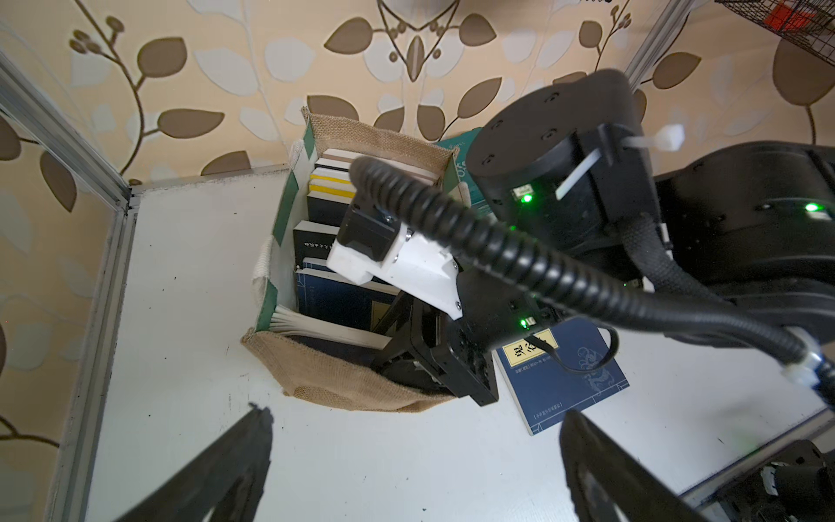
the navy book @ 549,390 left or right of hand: right
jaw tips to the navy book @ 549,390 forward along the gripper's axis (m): 0.246
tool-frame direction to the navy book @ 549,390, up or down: down
